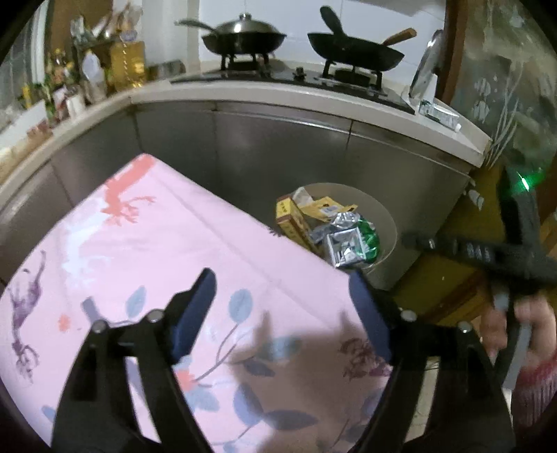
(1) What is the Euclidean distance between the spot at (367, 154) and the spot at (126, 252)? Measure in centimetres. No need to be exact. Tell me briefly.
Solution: Taking depth into account, the spot at (367, 154) and the spot at (126, 252) are 54 centimetres apart.
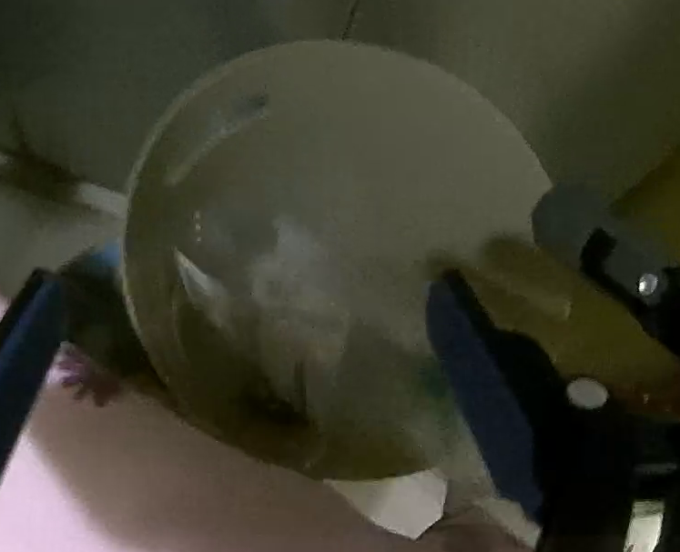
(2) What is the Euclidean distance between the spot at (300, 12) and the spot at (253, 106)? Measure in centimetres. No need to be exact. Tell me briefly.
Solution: Taking depth into account, the spot at (300, 12) and the spot at (253, 106) are 17 centimetres apart.
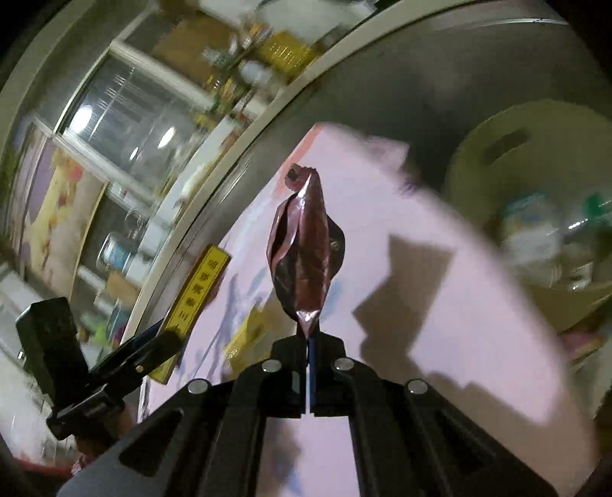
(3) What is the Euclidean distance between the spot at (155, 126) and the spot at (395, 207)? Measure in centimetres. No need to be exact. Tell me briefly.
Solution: Taking depth into account, the spot at (155, 126) and the spot at (395, 207) are 153 centimetres apart.
